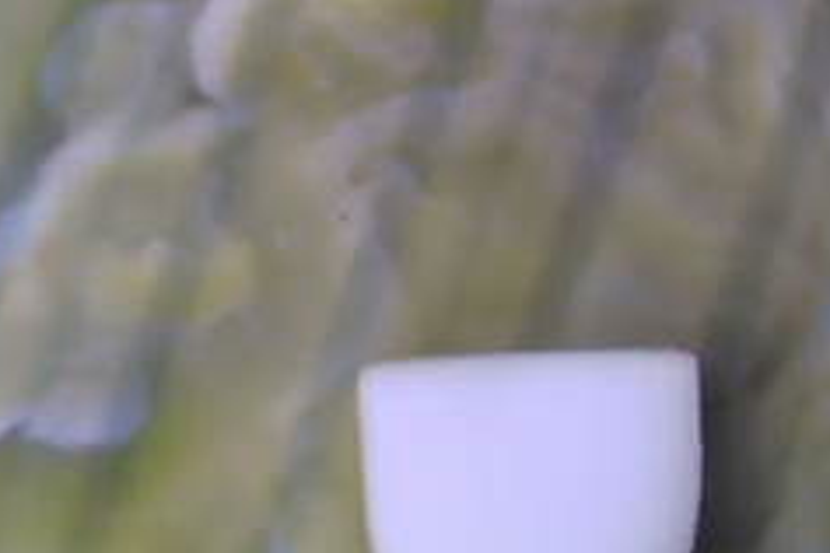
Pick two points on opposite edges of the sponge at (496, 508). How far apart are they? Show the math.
Physical size ≈ 6.6 cm
Endpoints: (370, 510), (696, 505)
Size in the image = √((696 - 370)² + (510 - 505)²) = 326 px
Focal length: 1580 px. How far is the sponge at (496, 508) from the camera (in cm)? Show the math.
Depth = focal length × physical size / size in the image = 1580 × 6.6 / 326 = 32.0 cm
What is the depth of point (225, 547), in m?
0.345
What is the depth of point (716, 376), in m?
0.352
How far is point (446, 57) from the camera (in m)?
0.354
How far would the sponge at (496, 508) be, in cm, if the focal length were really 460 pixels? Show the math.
Depth = focal length × physical size / size in the image = 460 × 6.6 / 326 = 9.3 cm
